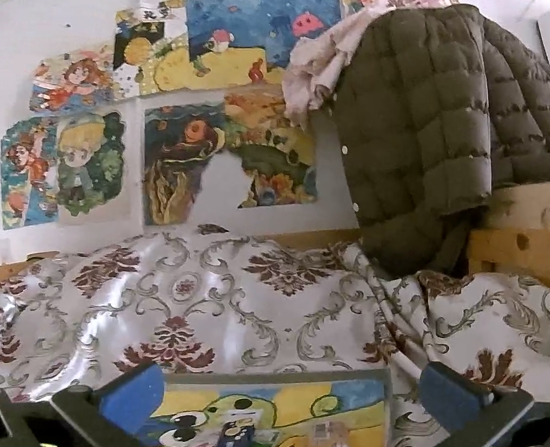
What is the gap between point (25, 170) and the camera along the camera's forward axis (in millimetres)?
1167

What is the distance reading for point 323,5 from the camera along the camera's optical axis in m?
1.198

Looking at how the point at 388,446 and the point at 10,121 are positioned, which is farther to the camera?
the point at 10,121

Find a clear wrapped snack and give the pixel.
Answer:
(333,444)

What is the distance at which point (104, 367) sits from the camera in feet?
1.807

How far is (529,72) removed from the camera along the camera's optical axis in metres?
0.705

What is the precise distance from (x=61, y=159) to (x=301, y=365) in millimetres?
1048

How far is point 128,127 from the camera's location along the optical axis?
117.7 centimetres

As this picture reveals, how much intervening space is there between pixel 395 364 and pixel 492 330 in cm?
12.4

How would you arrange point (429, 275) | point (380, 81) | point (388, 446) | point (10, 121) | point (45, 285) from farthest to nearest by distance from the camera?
point (10, 121) > point (45, 285) > point (380, 81) > point (429, 275) > point (388, 446)

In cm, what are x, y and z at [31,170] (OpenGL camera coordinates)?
(-81.7, 19.7, -116.8)

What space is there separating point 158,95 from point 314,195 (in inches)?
22.74

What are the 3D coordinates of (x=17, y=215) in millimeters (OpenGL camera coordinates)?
(-877, 51, -1165)

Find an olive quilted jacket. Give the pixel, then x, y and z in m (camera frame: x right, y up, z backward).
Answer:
[439, 129], at (0.287, 0.171, -0.658)

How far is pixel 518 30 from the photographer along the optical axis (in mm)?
1214

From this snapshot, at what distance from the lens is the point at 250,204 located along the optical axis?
1184 millimetres

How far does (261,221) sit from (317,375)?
0.745 metres

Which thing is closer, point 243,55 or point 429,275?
point 429,275

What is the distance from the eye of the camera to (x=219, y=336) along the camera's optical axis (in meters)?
0.619
